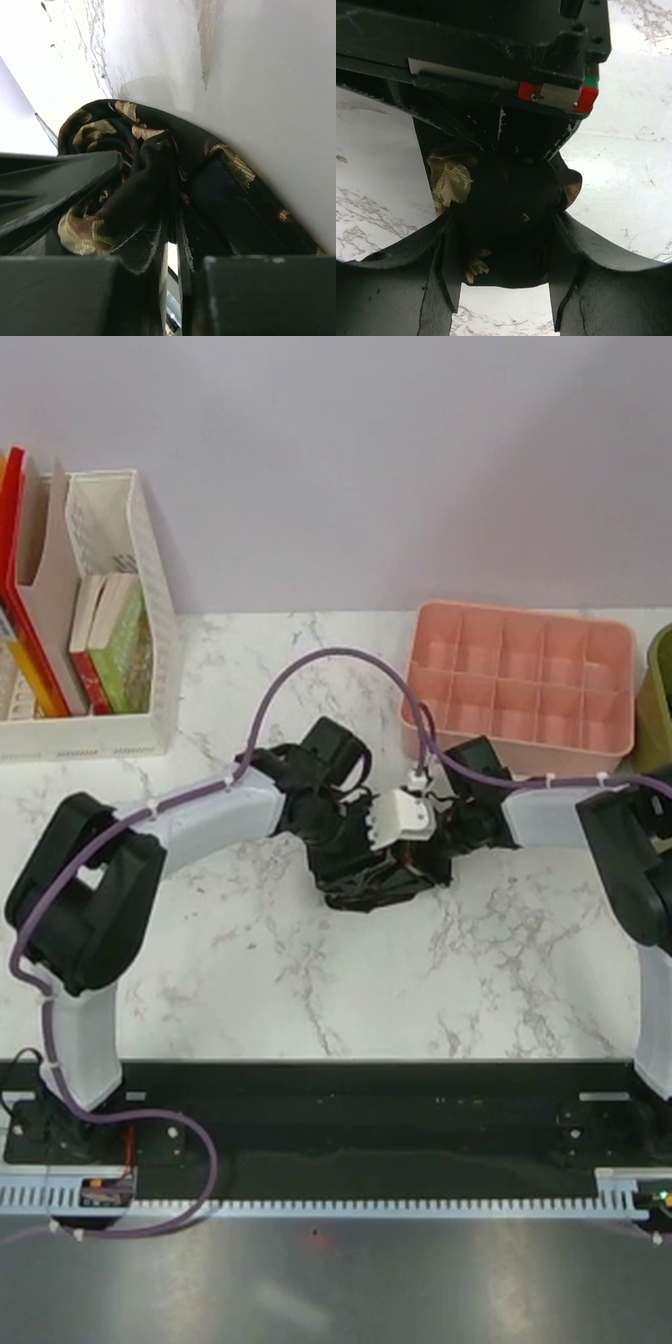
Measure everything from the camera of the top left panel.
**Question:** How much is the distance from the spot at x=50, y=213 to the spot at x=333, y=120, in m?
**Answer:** They're about 0.101 meters apart.

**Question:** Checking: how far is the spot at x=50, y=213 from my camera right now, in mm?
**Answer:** Approximately 110 millimeters.

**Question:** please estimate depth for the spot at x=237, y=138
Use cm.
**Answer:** The spot at x=237, y=138 sits about 8.1 centimeters away.

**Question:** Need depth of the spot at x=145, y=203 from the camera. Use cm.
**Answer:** Roughly 10.4 centimeters from the viewpoint.

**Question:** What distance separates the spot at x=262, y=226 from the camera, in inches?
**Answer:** Its depth is about 3.3 inches.

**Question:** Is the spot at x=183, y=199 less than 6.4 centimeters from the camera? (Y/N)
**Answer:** N.

